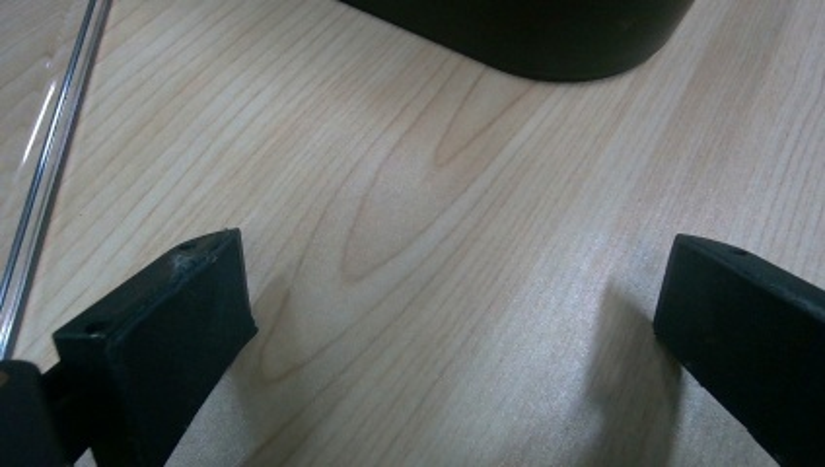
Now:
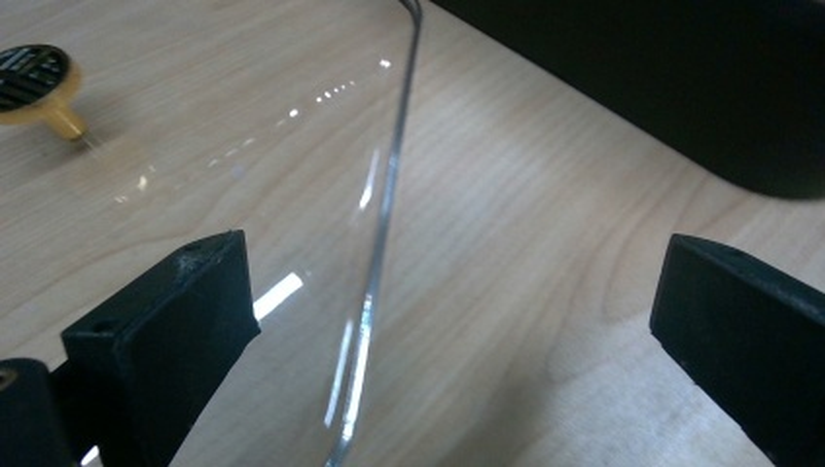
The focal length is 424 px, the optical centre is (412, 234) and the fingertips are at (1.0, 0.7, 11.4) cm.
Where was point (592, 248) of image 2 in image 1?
[331, 187]
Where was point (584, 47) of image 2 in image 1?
out of view
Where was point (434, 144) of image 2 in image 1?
[130, 95]
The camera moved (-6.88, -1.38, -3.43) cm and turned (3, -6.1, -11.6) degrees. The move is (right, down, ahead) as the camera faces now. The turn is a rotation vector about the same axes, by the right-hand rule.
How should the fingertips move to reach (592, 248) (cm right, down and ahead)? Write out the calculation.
Same point in image 1: (331, 187)
Lens distortion: small
With the camera's turn undone = (331, 187) rotated by (-3, 6.1, 11.6) degrees = (386, 199)
Shift in x = 386 - 592 = -206 px
Pixels from centre = 386 - 412 = -26 px
Depth = (focal length · move right - pixels from centre · move ahead) / shift = (424 · (-6.88) - (-26) · (-3.43)) / (-206) = (-2917.12 - 89.18) / (-206) = -3006.3 / (-206) = 14.6 cm
Right of the camera = (x - centre x) · depth / focal length = (592 - 412) · 14.6 / 424 = 6.2 cm
Down from the camera = (y - centre y) · depth / focal length = (248 - 234) · 14.6 / 424 = 0.5 cm
From the fingertips = (right, down, depth) - fingertips = (6.2, 0.5, 14.6) - (1.0, 0.7, 11.4) = (5.2, -0.2, 3.2) cm
If I closed now, would that point be between the fingertips? no
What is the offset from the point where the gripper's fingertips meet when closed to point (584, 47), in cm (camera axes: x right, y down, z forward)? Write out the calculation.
Same point in image 1: out of view, so can't triangulate
Depth by eye ≈ 16.6 cm
Right of the camera = (x - centre x) · depth / focal length = (584 - 412) · 16.6 / 424 = 6.7 cm
Down from the camera = (y - centre y) · depth / focal length = (47 - 234) · 16.6 / 424 = -7.3 cm
From the fingertips = (right, down, depth) - fingertips = (6.7, -7.3, 16.6) - (1.0, 0.7, 11.4) = (5.7, -8.0, 5.2) cm
If I closed now, would that point be between the fingertips? no
